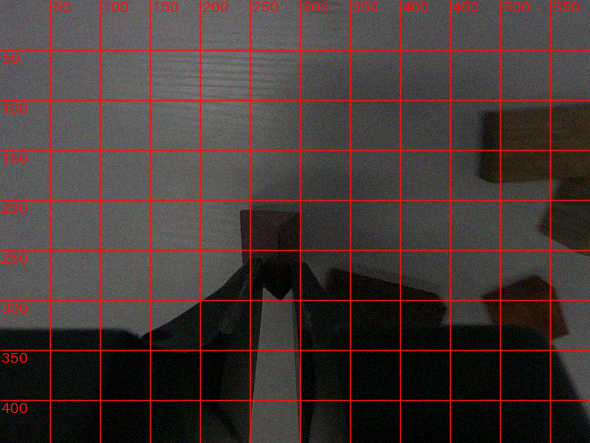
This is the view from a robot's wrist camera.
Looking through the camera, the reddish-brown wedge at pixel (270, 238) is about 15 cm away.
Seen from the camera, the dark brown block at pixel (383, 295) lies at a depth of 18 cm.
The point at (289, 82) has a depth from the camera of 16 cm.
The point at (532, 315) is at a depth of 18 cm.
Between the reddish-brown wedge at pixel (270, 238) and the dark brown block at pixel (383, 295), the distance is 7 cm.
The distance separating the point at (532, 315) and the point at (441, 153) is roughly 9 cm.
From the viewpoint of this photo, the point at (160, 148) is 17 cm away.
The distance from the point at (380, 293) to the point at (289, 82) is 11 cm.
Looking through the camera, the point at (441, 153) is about 17 cm away.
